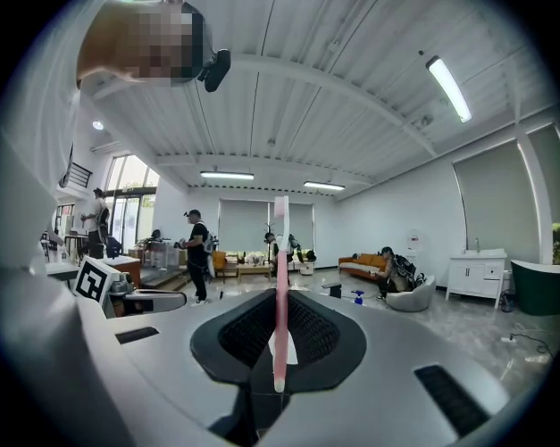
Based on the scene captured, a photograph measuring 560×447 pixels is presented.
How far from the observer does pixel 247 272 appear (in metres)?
3.496

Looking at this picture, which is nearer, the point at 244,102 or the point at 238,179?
the point at 244,102

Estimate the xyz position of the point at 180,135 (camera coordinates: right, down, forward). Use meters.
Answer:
(-1.730, -1.544, 1.793)

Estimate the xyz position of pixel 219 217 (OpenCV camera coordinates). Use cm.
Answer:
(-205.7, -21.3, 434.2)

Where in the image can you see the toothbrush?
[281, 288]

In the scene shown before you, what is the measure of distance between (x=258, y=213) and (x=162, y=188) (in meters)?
3.626

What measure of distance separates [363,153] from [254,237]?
13.019 feet

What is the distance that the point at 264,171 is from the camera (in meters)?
3.368

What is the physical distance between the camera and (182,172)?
309.9 centimetres

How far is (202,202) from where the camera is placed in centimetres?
419.5

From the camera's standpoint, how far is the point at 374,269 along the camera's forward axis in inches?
108.22

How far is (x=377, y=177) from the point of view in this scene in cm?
313.4

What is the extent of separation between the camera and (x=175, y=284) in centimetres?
247.8

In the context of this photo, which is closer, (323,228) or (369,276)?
(369,276)

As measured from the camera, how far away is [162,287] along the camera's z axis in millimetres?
2117

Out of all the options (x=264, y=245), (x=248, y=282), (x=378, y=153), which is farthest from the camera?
(x=264, y=245)

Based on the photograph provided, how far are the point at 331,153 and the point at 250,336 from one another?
3038 mm

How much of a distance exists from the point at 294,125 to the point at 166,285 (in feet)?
13.111
